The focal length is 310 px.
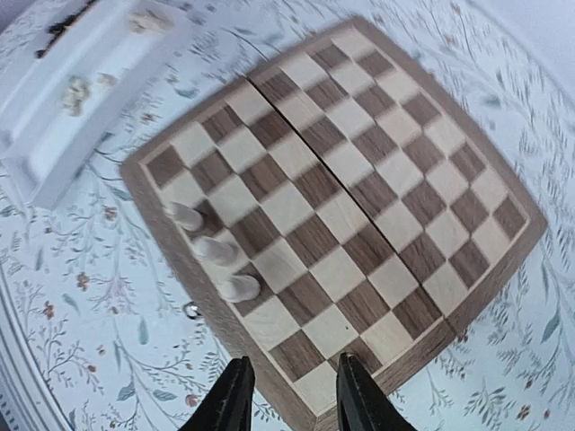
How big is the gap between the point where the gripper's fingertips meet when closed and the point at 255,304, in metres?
0.12

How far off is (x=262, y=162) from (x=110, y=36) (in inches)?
10.95

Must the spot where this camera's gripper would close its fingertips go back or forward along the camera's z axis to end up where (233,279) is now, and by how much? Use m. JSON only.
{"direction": "forward", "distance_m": 0.109}

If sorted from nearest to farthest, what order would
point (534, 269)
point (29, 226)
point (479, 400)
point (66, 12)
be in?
point (479, 400) → point (534, 269) → point (29, 226) → point (66, 12)

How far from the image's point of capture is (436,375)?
0.705 feet

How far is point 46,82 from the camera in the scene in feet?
1.02

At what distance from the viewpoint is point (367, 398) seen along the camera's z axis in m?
0.07

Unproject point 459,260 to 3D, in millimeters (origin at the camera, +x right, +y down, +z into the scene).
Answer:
(133, 37, 211)

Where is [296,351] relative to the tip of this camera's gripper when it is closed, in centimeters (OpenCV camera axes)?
(0.5, 4.7, 11.2)

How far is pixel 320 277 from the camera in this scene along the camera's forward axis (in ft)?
0.71

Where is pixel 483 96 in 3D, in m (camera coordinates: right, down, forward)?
(0.213, -0.127, 0.271)

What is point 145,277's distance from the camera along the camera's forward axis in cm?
24.7

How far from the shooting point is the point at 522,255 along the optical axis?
0.21 m

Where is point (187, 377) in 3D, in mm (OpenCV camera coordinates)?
(-86, 140, 226)

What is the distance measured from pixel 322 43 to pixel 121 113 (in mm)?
221

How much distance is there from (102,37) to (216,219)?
0.956 ft

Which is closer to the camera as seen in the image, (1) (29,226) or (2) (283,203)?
(2) (283,203)

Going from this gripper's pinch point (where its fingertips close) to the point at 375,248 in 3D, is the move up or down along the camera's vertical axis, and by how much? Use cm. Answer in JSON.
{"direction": "up", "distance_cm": 2.7}

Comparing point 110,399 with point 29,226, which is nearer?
point 110,399

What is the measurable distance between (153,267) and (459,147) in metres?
0.29

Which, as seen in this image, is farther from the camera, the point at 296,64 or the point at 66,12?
the point at 66,12

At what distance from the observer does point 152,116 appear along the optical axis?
0.932 ft

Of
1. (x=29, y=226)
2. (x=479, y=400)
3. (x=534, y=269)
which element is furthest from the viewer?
(x=29, y=226)

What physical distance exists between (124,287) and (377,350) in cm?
22.1

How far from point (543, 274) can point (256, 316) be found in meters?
0.28

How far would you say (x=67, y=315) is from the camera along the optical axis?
242 millimetres

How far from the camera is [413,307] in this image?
0.21m
